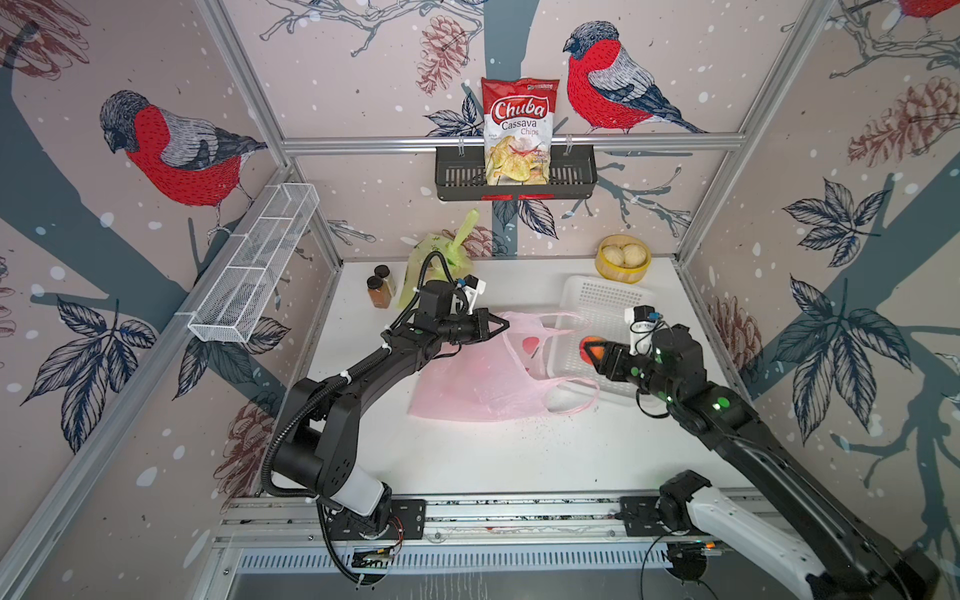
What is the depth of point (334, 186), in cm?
107.6
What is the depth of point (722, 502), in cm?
60.5
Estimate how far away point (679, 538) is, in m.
0.725
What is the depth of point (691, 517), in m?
0.633
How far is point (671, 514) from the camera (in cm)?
65.9
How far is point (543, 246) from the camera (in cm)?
125.4
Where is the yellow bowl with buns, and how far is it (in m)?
(620, 258), 1.154 m
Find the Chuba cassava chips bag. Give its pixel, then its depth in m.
(517, 148), 0.868 m
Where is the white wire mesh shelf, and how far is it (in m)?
(291, 205), 0.942 m
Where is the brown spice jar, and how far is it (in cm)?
(379, 294), 105.8 cm
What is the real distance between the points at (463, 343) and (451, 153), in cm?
48.5
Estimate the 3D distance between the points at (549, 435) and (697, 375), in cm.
41.4
